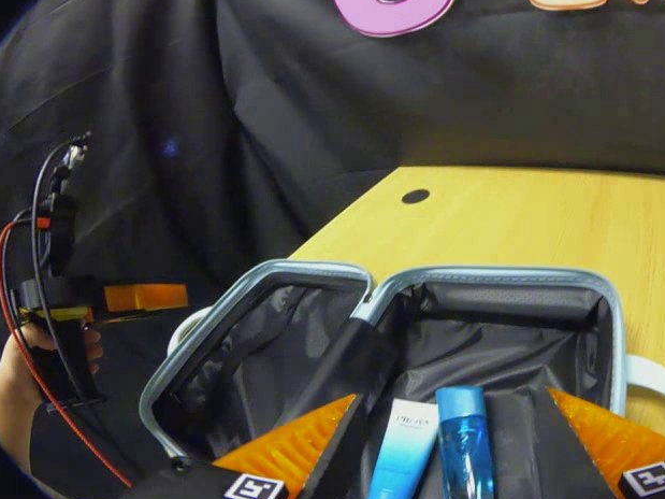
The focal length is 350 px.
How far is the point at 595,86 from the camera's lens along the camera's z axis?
0.368 m

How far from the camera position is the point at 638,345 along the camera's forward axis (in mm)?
225

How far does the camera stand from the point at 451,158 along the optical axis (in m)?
0.656

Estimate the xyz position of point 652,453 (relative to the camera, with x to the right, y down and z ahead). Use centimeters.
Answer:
(8.7, 7.3, 5.1)

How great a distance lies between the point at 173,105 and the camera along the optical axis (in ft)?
2.414

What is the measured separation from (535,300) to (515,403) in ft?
0.364

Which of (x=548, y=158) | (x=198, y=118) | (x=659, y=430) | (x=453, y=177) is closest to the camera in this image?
(x=659, y=430)

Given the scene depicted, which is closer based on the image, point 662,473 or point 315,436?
point 662,473

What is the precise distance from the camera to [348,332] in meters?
0.312

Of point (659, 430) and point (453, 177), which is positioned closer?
point (659, 430)

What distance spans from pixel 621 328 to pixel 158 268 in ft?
3.263

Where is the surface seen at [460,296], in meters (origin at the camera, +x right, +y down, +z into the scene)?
(0.124, 0.053, 0.320)

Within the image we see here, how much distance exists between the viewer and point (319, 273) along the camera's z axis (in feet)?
1.474

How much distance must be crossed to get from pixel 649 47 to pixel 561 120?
0.227 m

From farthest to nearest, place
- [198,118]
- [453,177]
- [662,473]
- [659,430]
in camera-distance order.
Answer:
[198,118], [453,177], [659,430], [662,473]

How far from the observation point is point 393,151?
0.730m

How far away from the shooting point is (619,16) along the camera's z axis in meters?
0.258

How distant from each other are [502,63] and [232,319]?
604 mm

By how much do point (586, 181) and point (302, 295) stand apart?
0.526 meters

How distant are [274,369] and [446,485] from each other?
242 millimetres

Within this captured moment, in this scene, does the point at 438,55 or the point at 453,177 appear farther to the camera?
the point at 453,177

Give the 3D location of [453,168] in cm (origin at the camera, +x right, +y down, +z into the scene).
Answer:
(25.3, -20.1, 69.2)

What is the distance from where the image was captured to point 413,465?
0.732 ft
